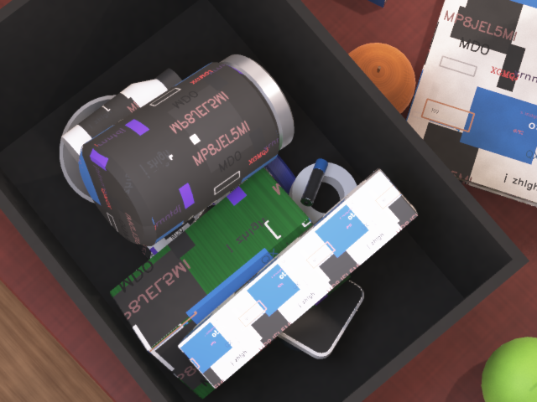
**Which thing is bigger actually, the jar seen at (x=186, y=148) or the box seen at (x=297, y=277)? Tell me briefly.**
The bigger one is the box.

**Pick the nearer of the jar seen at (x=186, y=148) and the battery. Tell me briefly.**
The jar is closer.

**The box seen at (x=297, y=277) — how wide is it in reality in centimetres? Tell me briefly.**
Looks like 4.1 centimeters.

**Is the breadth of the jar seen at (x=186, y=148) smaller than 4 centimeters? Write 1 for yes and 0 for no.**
0

